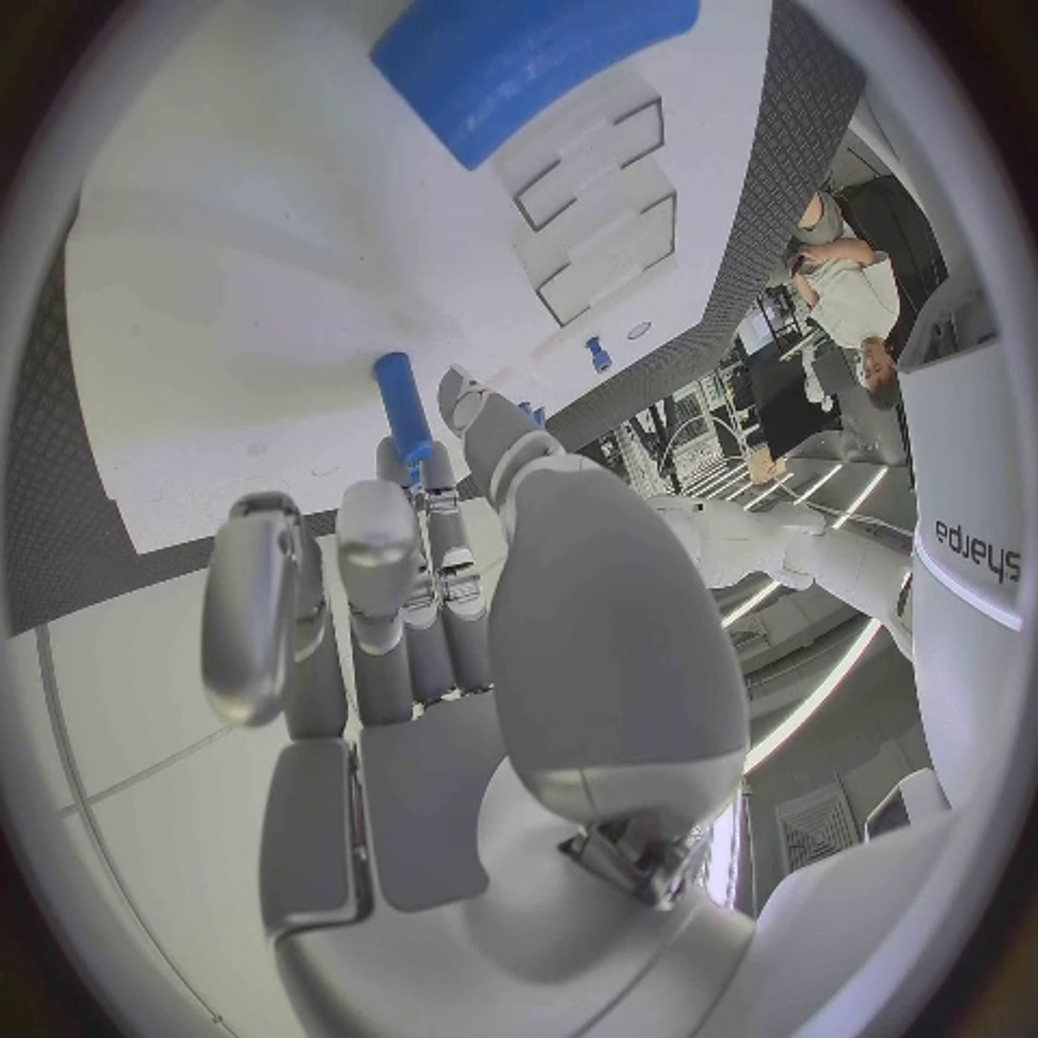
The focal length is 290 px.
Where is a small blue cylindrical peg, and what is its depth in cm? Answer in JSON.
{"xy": [403, 403], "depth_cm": 11.6}
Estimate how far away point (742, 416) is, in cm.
219.6
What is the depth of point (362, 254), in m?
0.08
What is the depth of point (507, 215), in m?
0.09
